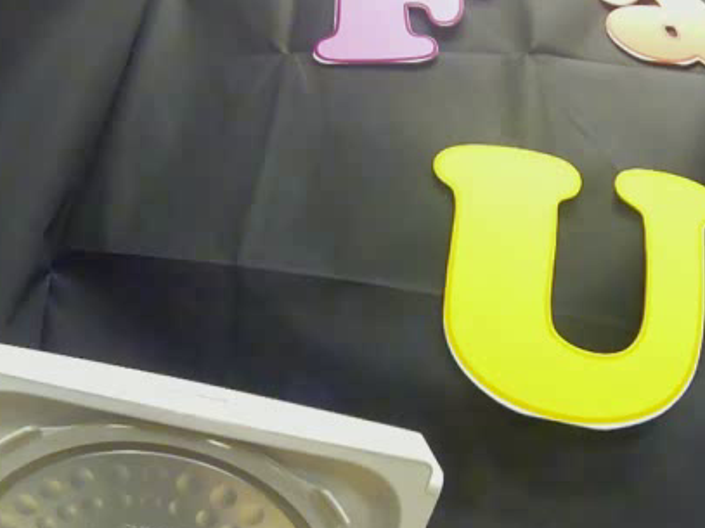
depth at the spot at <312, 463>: 21.7cm
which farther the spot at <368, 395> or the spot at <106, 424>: The spot at <368, 395>
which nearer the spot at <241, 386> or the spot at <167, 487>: The spot at <167, 487>
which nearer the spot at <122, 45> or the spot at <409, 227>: The spot at <409, 227>
